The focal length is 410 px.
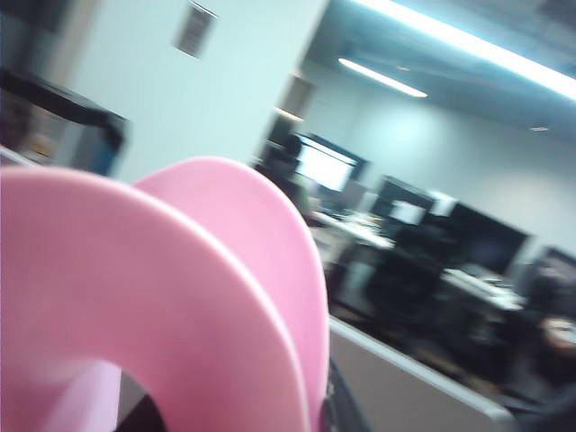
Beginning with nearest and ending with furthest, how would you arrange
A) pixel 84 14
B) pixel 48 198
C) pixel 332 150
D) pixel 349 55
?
pixel 48 198 → pixel 84 14 → pixel 332 150 → pixel 349 55

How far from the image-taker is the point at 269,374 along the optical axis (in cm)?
6.9

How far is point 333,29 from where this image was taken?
4.840 m

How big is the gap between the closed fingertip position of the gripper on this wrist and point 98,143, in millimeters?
1081

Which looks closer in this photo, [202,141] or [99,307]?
[99,307]

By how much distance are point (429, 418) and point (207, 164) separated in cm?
50.1

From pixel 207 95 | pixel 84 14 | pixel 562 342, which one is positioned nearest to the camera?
pixel 84 14

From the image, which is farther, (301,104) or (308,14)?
(301,104)

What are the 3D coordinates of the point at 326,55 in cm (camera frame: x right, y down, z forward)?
(40.5, -195.1, 502.4)

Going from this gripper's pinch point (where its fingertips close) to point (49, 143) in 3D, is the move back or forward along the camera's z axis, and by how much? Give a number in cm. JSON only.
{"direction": "forward", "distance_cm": 85.8}

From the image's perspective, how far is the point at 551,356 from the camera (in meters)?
2.659

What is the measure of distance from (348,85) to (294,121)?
0.800 meters

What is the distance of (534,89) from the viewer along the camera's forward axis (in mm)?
4319

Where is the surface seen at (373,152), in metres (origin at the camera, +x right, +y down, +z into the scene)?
(0.968, -0.745, 4.904)

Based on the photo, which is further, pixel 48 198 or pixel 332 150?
pixel 332 150

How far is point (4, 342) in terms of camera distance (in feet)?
0.235

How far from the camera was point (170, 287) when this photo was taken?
0.223 feet

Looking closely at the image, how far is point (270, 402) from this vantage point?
0.227 ft

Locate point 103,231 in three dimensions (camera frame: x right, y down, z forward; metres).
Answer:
(-0.030, 0.003, 0.066)

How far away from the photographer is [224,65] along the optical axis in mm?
2051

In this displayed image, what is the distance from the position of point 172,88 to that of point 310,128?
128.48 inches

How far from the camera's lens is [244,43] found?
6.750ft

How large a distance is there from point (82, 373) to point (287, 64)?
226.0 cm

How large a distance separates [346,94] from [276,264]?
5.220 metres

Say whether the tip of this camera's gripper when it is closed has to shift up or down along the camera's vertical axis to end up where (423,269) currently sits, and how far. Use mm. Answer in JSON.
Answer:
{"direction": "down", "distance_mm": 331}

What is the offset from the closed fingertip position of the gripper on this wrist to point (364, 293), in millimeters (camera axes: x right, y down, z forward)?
(505, 510, 2732)

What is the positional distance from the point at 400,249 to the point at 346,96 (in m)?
2.787
